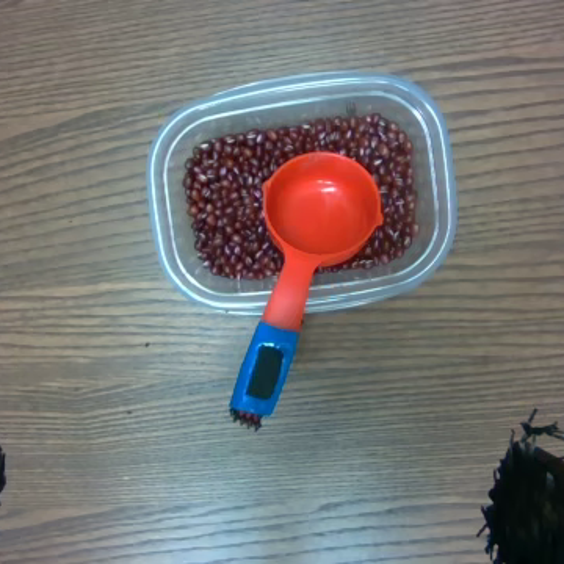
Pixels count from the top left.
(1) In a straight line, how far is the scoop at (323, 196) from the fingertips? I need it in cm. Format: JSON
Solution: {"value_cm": 21.1}
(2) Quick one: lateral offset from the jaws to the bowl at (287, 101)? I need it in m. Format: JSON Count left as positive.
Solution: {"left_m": -0.016}
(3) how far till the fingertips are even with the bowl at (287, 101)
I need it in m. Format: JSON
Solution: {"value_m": 0.210}
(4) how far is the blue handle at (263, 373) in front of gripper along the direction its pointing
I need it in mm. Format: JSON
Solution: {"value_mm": 142}
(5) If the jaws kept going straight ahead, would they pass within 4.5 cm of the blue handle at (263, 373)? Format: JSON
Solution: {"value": false}
